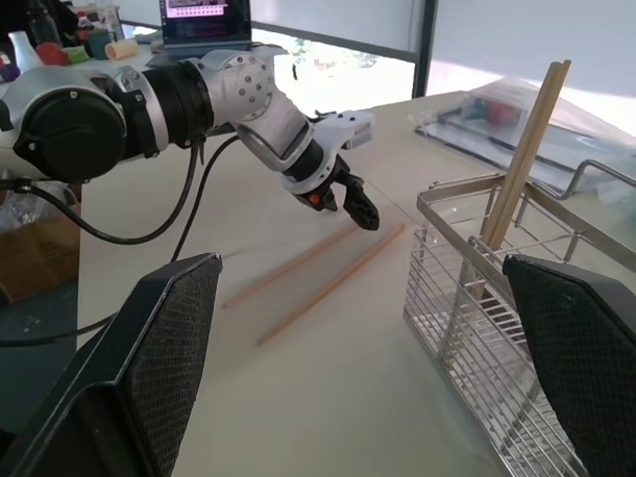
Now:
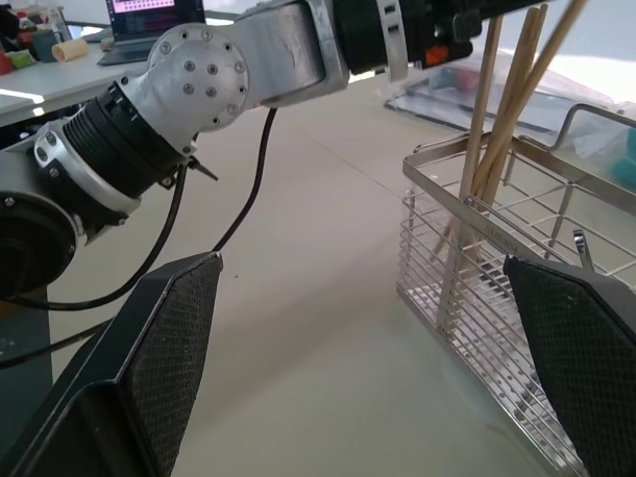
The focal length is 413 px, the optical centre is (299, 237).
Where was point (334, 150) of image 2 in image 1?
[360, 171]
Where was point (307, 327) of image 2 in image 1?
[312, 341]
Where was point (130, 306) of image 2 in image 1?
on the gripper
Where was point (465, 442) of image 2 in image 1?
[449, 470]
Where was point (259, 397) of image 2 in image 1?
[260, 402]
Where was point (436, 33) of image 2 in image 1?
moved
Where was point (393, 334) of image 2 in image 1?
[394, 358]
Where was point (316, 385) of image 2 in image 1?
[314, 398]
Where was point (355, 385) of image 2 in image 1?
[351, 402]
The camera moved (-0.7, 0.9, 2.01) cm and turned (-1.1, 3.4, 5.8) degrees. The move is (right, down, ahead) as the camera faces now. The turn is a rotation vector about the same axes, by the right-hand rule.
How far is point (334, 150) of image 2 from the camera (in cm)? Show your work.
In image 1: (360, 171)
Lens distortion: small
With the camera's turn undone = (360, 171) rotated by (1.1, -3.4, -5.8) degrees = (328, 159)
Disparity in y = 159 - 150 = 9 px, too small to triangulate
Depth: about 61.2 cm
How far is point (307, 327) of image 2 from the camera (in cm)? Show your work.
In image 1: (312, 341)
Lens distortion: small
With the camera's turn undone = (312, 341) rotated by (1.1, -3.4, -5.8) degrees = (298, 332)
Disparity in x = 298 - 307 = -9 px, too small to triangulate
Depth: about 34.8 cm
